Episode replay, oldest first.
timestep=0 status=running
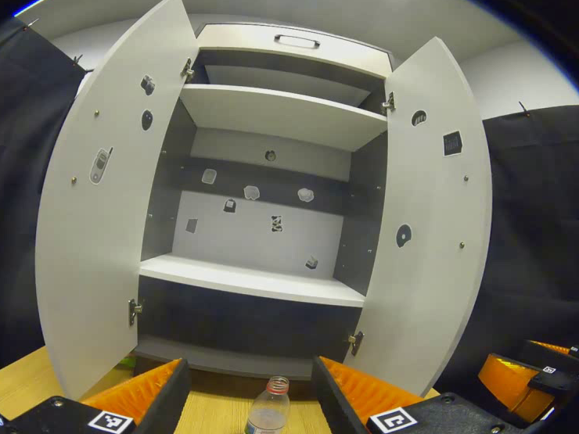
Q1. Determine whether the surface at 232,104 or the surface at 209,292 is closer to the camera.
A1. surface at 232,104

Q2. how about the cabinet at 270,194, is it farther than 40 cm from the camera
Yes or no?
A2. yes

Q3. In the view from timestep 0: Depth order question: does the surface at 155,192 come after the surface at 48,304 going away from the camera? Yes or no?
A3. yes

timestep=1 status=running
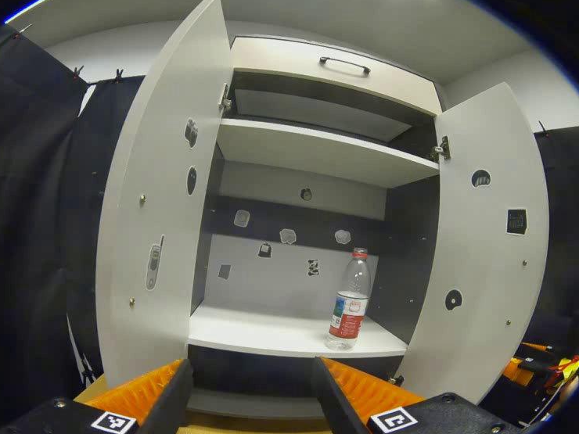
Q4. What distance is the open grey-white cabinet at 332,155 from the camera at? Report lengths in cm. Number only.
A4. 53.4

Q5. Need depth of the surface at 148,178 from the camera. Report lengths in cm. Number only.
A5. 17.8

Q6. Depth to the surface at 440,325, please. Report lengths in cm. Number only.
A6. 36.8

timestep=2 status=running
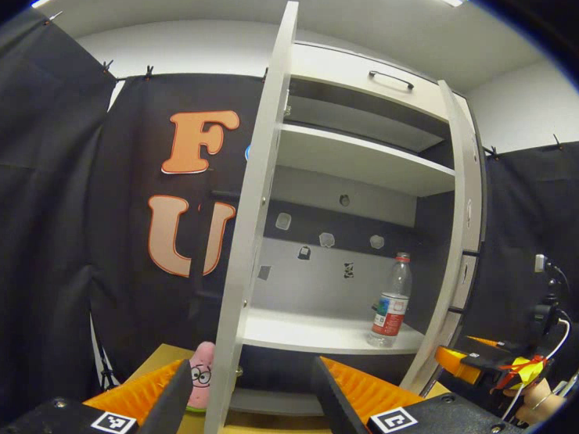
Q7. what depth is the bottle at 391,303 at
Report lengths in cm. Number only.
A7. 43.9

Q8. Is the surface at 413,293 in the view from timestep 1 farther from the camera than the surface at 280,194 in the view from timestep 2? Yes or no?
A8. no

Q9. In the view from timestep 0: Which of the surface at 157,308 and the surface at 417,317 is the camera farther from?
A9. surface at 157,308

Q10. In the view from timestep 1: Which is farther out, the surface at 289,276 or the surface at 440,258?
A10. surface at 289,276

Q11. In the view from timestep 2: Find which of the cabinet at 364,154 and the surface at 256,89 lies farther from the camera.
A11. surface at 256,89

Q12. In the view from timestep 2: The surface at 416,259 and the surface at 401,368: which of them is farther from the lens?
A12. surface at 416,259

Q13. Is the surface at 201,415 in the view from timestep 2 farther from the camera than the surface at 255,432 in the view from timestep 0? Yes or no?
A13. yes

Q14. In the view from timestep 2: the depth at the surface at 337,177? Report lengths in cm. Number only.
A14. 73.1

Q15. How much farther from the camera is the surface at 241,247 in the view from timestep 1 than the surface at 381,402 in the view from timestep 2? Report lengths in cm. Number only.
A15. 58.1

